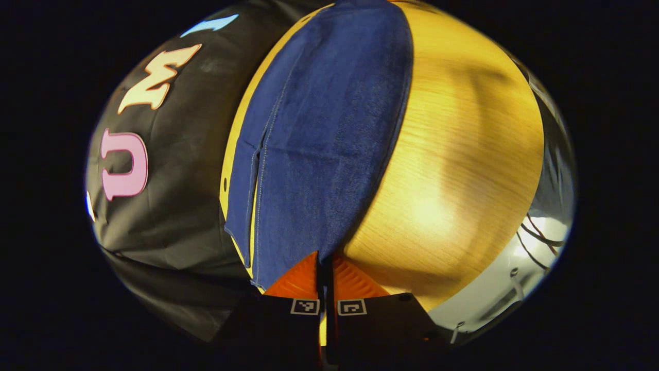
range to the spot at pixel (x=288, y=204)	17.9 cm
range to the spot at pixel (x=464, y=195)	6.6 cm
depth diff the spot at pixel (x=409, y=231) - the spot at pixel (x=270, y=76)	-18.4 cm
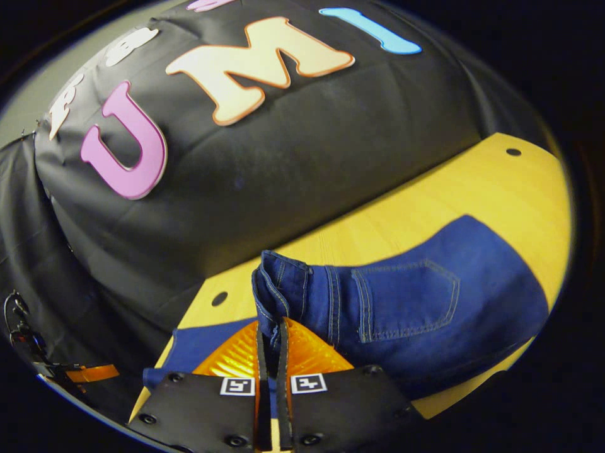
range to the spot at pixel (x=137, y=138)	30.8 cm
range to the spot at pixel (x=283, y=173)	42.4 cm
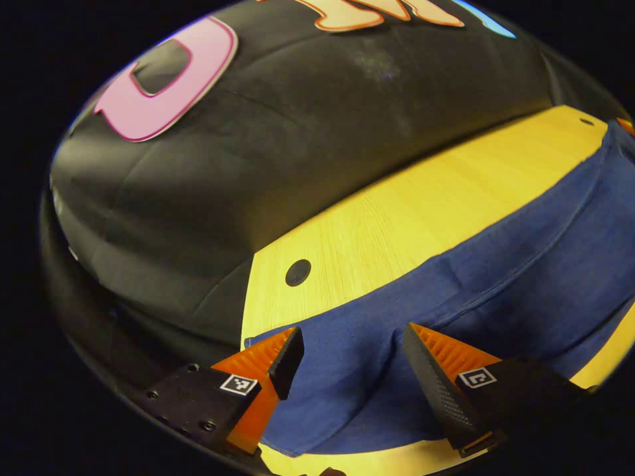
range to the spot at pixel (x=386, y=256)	24.0 cm
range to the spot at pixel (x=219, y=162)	31.0 cm
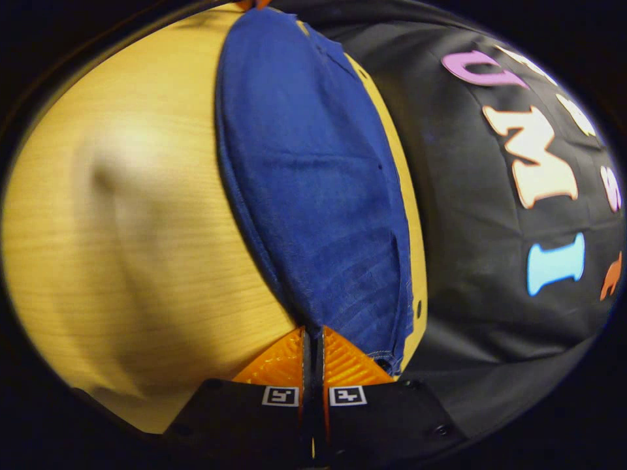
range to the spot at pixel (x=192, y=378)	6.6 cm
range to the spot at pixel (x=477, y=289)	47.6 cm
